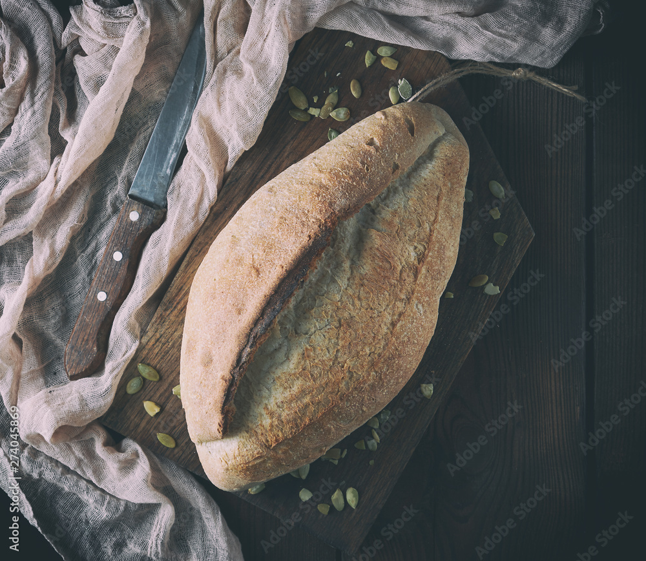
* **real-world larger the wooden knife handle/the loaf of bread:** The loaf of bread
* **the knife span:** 0.24 m
* **distance camera to the knife:** 0.34 m
* **the twine loop on board at pixel (493, 72) size along longest axis:** 0.11 m
